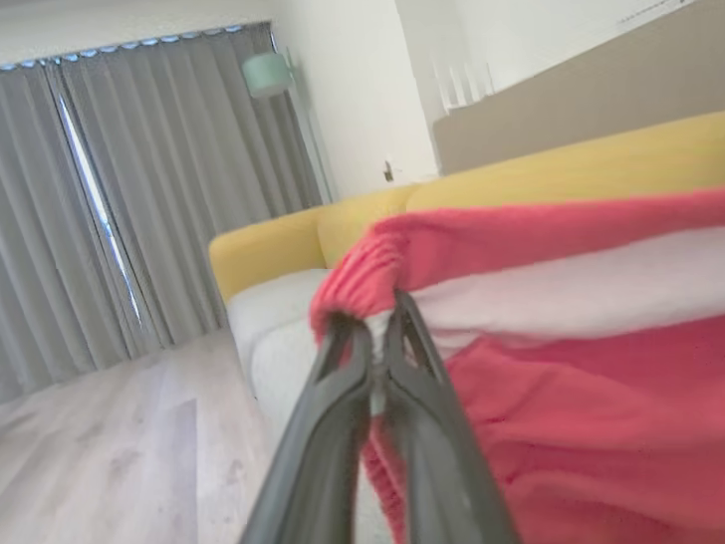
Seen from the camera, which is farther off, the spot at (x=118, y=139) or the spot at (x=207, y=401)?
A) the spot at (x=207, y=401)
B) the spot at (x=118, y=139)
B
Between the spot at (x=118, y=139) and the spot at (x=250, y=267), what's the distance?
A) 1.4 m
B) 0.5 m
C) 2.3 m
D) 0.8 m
A
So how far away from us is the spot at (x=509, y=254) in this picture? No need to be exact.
0.1 m
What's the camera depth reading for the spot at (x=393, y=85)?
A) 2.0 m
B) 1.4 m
A
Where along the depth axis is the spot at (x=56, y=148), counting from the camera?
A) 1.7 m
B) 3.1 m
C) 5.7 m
B
